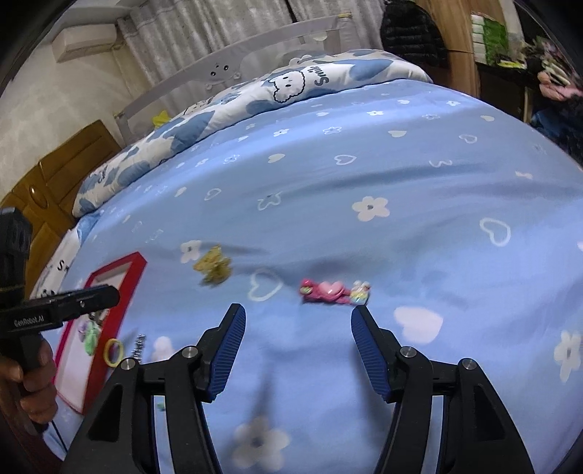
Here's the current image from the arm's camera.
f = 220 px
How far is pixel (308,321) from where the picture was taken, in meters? 0.170
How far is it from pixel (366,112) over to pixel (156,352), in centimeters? 62.5
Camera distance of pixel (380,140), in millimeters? 341
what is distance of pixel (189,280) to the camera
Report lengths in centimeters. 25.4
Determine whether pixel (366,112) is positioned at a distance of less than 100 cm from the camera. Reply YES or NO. YES
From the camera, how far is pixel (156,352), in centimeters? 19.1
